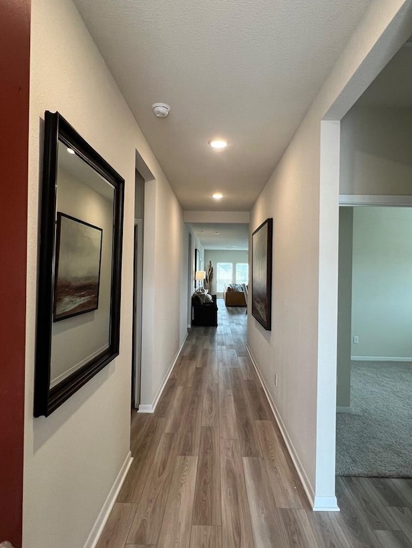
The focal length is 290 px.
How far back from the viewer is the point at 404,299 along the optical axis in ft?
15.8

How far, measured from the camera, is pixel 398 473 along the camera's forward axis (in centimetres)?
208

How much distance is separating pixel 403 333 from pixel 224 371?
3.08 metres

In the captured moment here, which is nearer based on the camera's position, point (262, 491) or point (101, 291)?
point (101, 291)

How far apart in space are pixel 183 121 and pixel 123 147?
54 centimetres

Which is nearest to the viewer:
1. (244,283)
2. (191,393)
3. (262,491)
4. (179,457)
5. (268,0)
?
(268,0)

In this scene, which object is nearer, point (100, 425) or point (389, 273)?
point (100, 425)

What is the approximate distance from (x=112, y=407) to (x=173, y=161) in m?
2.29

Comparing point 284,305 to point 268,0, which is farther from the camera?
point 284,305

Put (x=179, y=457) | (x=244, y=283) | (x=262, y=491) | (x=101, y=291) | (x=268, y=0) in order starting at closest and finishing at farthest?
(x=268, y=0) < (x=101, y=291) < (x=262, y=491) < (x=179, y=457) < (x=244, y=283)

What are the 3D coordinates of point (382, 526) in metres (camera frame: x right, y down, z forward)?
(0.99, 1.41, 1.64)

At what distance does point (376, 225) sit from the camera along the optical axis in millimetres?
4781

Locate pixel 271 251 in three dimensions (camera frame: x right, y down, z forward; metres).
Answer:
(0.74, -0.25, 3.30)

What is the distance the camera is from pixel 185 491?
6.19ft

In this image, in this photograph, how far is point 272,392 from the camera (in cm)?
311

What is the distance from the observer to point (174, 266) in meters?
4.44

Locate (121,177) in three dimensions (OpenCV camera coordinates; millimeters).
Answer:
(-521, -602, 1811)

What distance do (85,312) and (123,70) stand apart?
1.32 meters

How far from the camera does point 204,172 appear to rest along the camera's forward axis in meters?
3.29

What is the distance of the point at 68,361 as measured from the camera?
1204mm

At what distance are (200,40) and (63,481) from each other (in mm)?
2005

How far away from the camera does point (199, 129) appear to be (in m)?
2.24

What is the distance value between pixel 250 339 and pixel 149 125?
3.98 meters
